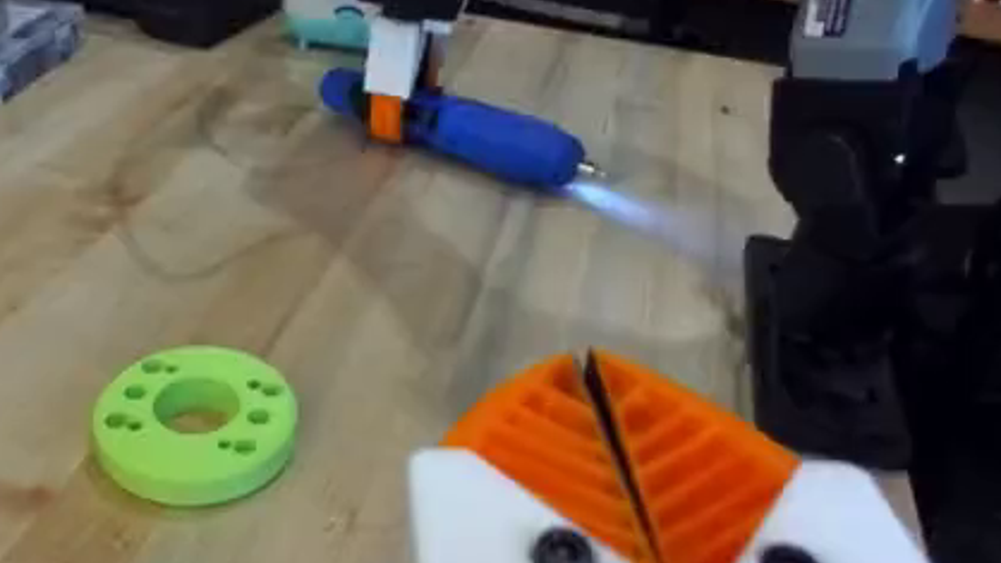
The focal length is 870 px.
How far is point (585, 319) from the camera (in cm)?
49.3
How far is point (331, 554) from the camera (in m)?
0.349
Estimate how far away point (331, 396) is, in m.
0.426
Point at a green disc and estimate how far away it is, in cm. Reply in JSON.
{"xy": [197, 408], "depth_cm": 39.8}
